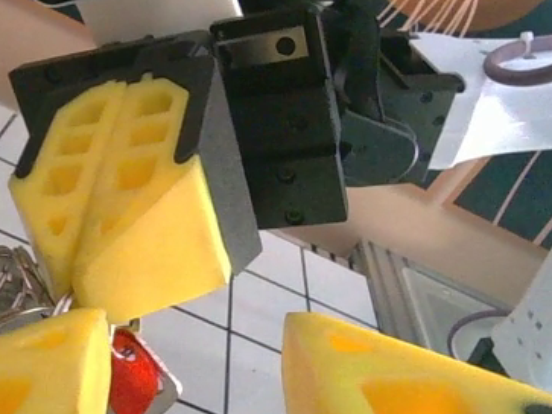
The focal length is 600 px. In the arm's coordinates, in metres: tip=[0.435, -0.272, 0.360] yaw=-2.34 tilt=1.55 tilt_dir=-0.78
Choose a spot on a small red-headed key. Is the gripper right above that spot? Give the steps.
Small red-headed key: at (128, 384)
Going straight down, the gripper lands: below the picture
Error right in the picture ≈ 0.005 m
Error up in the picture ≈ 0.027 m
Picture right, in the arm's axes = (cos(yaw), sin(yaw)) = (cos(-2.34), sin(-2.34)) = (-0.696, -0.718)
Picture up, in the arm's axes = (-sin(yaw), cos(yaw)) = (0.718, -0.696)
Move = error right · picture right + error up · picture up = 0.005 · (-0.696, -0.718) + 0.027 · (0.718, -0.696) = (0.016, -0.022) m
Target = tip + move = (0.435, -0.272) + (0.016, -0.022) = (0.451, -0.294) m
Distance to move = √(0.016² + (-0.022)²) = 0.027 m
Lined up (within 0.02 m)? 0.027 ≥ 0.02, so no
